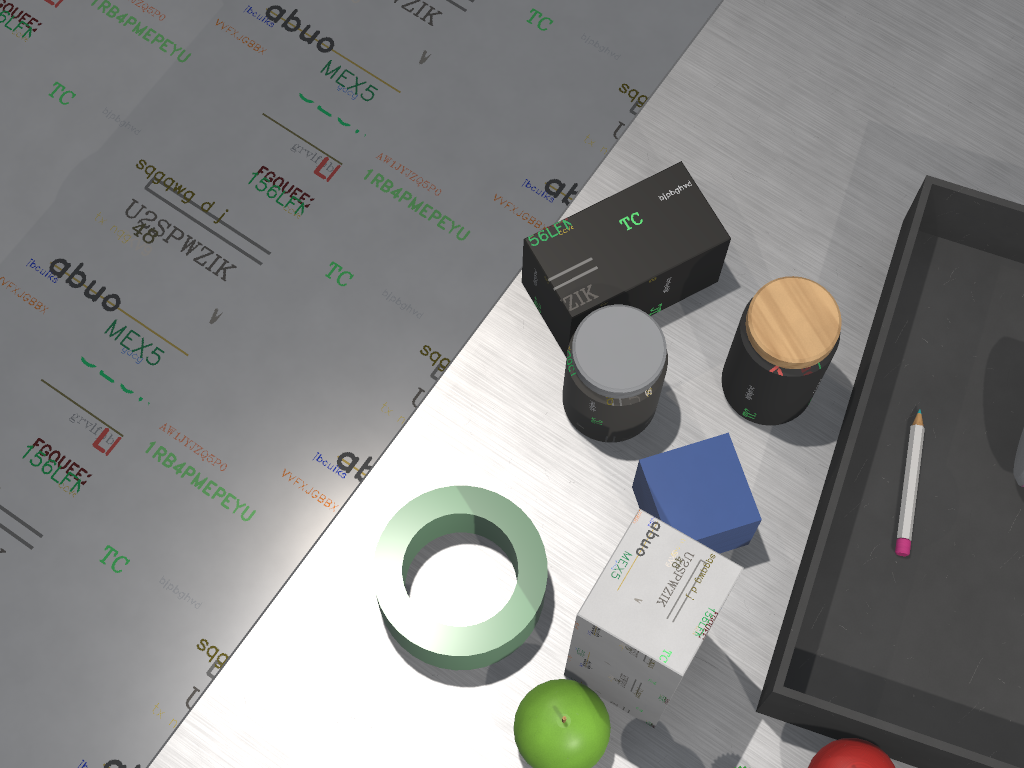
> the depth at the jar at (781, 350) in cm? Digits only.
114
> the depth at the spot at (655, 473) in cm? Digits only.
118
> the depth at the box at (648, 616) in cm? Digits only.
102
